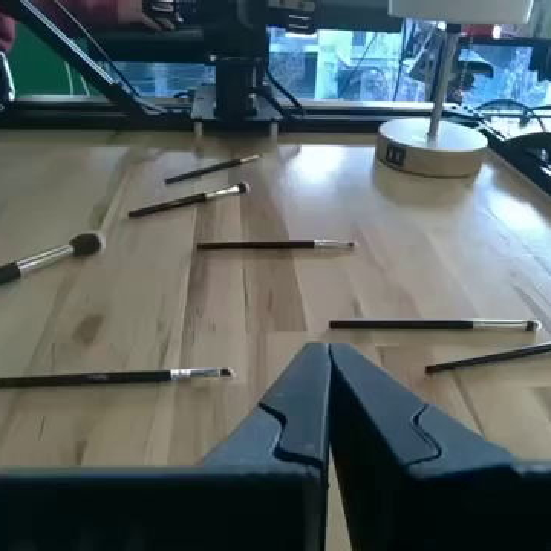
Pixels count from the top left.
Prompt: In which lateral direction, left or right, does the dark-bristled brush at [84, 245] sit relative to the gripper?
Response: left

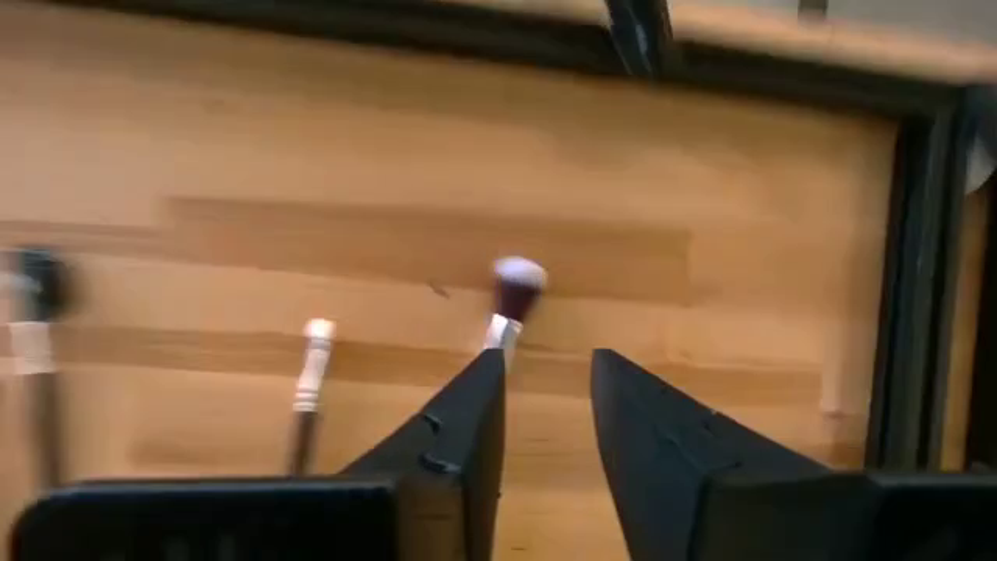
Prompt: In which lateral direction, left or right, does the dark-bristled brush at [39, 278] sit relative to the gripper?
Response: left

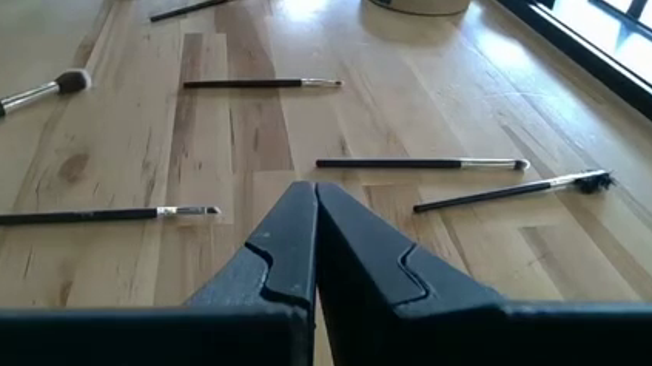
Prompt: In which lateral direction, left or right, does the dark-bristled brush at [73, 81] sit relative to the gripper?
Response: left

